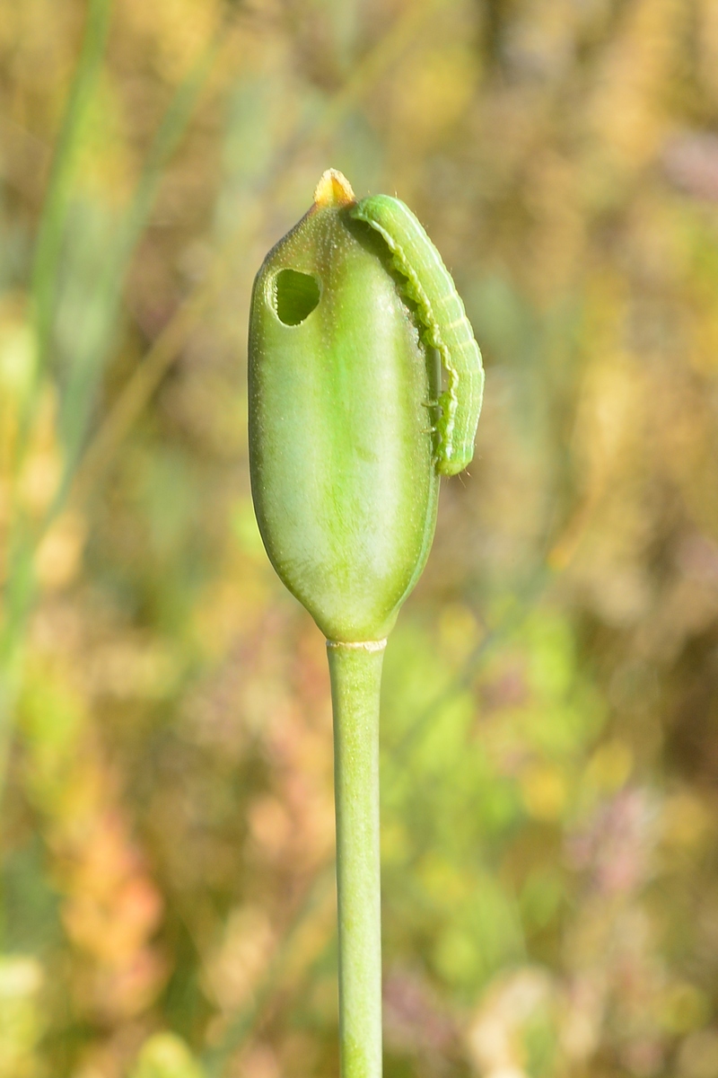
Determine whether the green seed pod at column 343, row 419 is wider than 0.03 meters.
no

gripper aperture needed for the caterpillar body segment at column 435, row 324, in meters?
about 0.004 meters

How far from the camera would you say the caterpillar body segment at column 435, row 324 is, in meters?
about 0.160 meters

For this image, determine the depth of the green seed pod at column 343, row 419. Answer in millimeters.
about 154 millimeters

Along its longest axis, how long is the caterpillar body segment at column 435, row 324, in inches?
about 1.0 inches

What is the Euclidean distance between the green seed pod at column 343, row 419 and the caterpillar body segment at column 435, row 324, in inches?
about 0.5 inches

